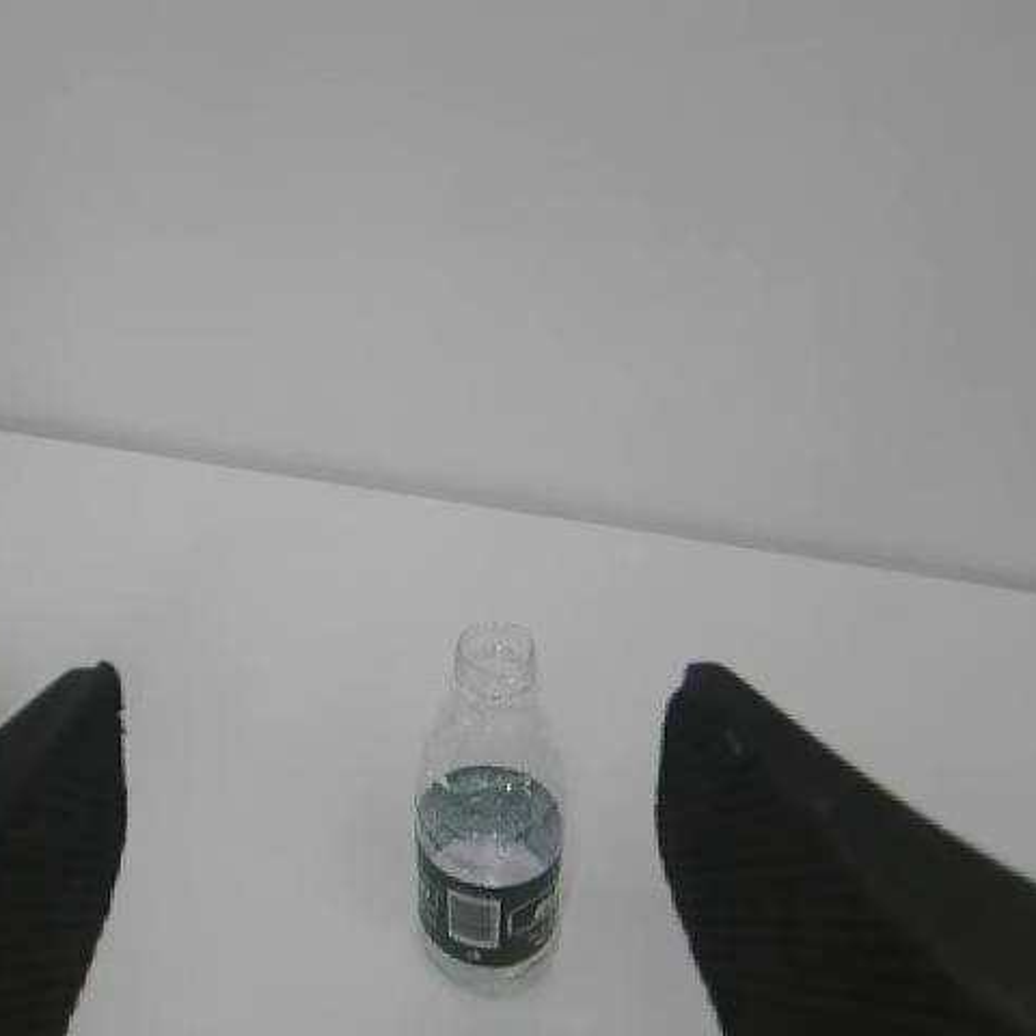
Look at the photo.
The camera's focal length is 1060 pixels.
the bottle measured width	5.1cm
range to the bottle	36.6cm
